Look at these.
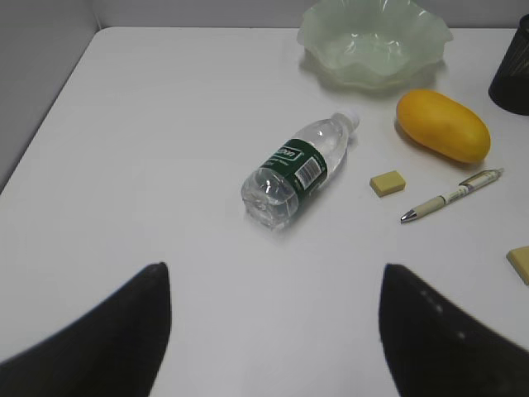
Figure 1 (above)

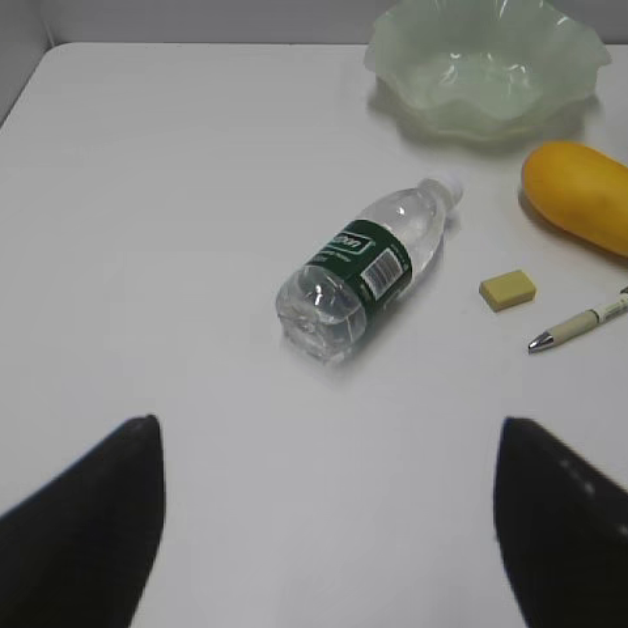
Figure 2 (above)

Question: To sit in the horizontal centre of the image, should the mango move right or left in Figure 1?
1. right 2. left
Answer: 2

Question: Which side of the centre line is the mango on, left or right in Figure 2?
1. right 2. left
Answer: 1

